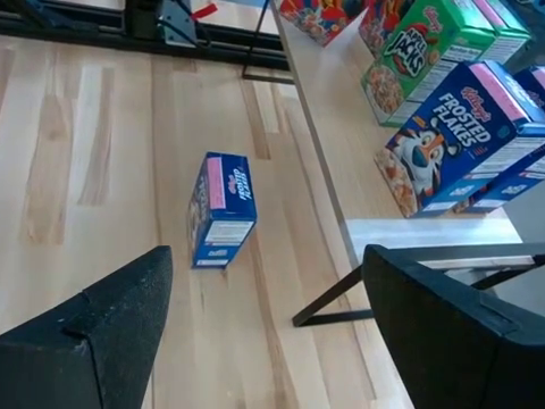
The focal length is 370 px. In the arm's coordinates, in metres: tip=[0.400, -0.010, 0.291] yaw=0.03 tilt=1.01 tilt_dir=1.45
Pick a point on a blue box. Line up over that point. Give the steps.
Blue box: at (220, 210)
Going straight down, the gripper lands at: (180, 403)
Error right in the picture ≈ 0.010 m
Error up in the picture ≈ 0.132 m
Picture right, in the arm's axes = (cos(yaw), sin(yaw)) = (cos(0.03), sin(0.03)) = (1.000, 0.030)
Picture up, in the arm's axes = (-sin(yaw), cos(yaw)) = (-0.030, 1.000)
Move = error right × picture right + error up × picture up = 0.010 × (1.000, 0.030) + 0.132 × (-0.030, 1.000) = (0.006, 0.132) m
Target = tip + move = (0.400, -0.010) + (0.006, 0.132) = (0.406, 0.122) m
Length of the move = √(0.006² + 0.132²) = 0.132 m
Already lined up (within 0.02 m)? 0.132 ≥ 0.02, so no
